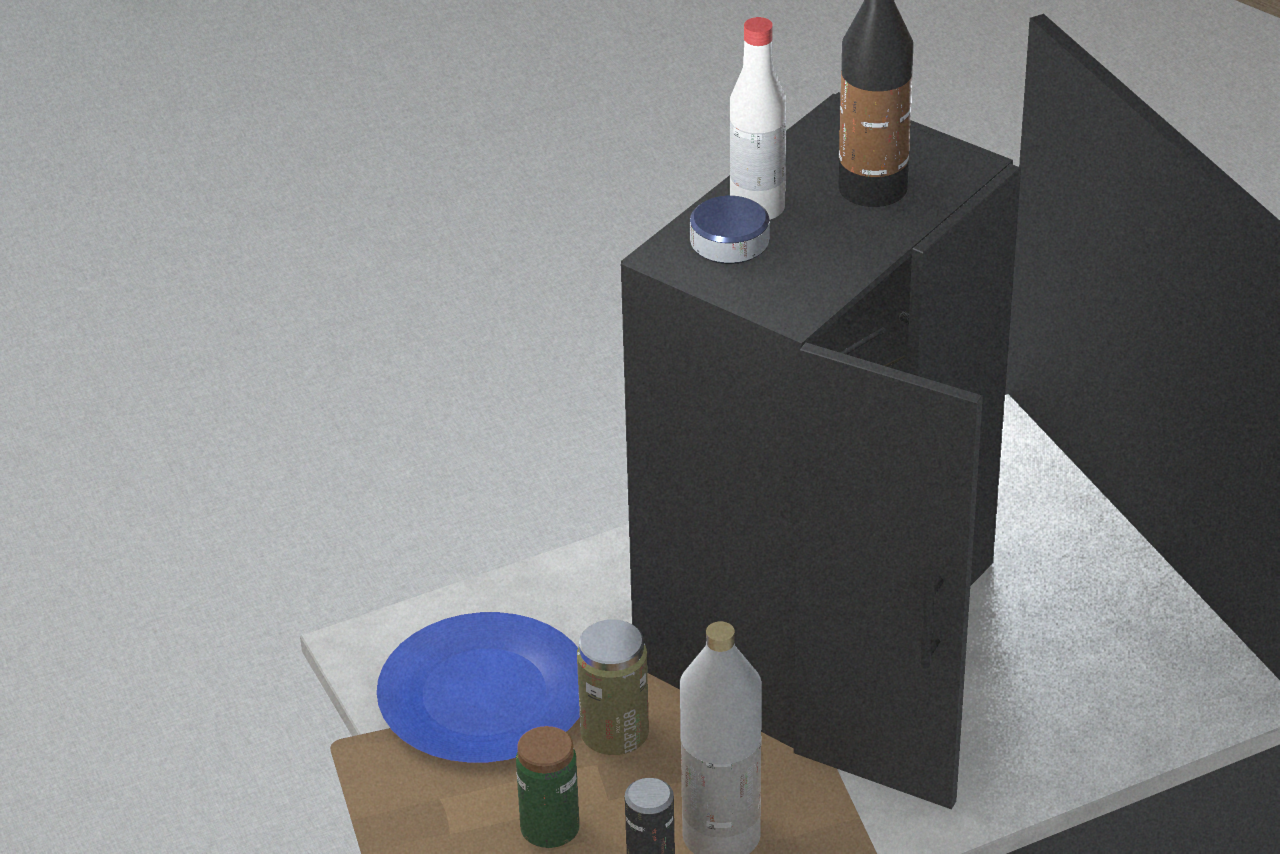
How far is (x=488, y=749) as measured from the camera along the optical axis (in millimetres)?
3512

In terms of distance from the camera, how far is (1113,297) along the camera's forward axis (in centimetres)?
367.5

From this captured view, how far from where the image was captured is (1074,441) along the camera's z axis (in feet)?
12.733

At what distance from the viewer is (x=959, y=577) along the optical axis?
10.548 feet

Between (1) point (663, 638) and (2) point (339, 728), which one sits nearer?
(1) point (663, 638)

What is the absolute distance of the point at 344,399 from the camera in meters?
5.353

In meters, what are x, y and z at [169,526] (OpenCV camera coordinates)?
(-0.789, 0.167, 5.101)

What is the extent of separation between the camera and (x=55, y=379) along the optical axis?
213.17 inches

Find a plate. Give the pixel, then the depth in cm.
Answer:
(479, 685), 360.4 cm

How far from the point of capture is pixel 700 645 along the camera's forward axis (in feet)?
11.566

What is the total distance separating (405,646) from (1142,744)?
2.878 feet

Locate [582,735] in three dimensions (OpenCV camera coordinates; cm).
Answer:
(-6.7, 35.7, 352.4)

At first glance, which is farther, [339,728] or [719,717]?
[339,728]

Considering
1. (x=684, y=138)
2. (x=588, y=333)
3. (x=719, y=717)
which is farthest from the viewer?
(x=684, y=138)

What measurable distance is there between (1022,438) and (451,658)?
0.824 m

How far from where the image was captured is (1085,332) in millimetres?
3767

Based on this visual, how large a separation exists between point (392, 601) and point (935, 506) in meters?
1.923

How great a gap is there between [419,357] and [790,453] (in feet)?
7.454
